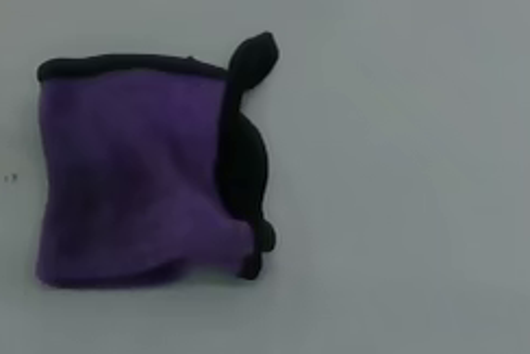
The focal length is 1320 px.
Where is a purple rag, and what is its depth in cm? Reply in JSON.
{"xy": [155, 157], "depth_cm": 57.5}
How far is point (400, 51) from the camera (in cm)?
62.0
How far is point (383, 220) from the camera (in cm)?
57.1
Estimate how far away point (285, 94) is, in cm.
61.1
